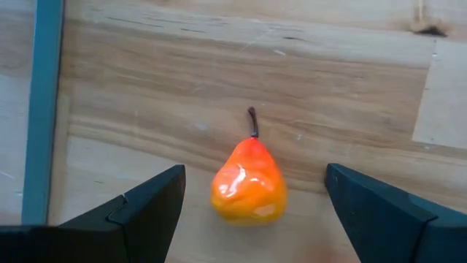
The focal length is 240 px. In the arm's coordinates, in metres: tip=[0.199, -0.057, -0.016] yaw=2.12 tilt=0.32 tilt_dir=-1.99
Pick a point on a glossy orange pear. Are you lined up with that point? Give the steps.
Glossy orange pear: at (248, 182)
Where the gripper would land: (261, 171)
Offset right in the image ~ -0.004 m
Offset up in the image ~ 0.000 m
Image right, in the arm's axes = (cos(yaw), sin(yaw)) = (cos(2.12), sin(2.12)) = (-0.522, 0.853)
Image up, in the arm's axes = (-sin(yaw), cos(yaw)) = (-0.853, -0.522)
Move = offset right * image right + offset up * image up = -0.004 * (-0.522, 0.853) + 0.000 * (-0.853, -0.522) = (0.002, -0.003) m
New position = tip + move = (0.199, -0.057) + (0.002, -0.003) = (0.201, -0.060) m
Length of the move = sqrt(0.002**2 + (-0.003)**2) = 0.004 m
Lined up (within 0.02 m)? 0.004 < 0.02, so yes
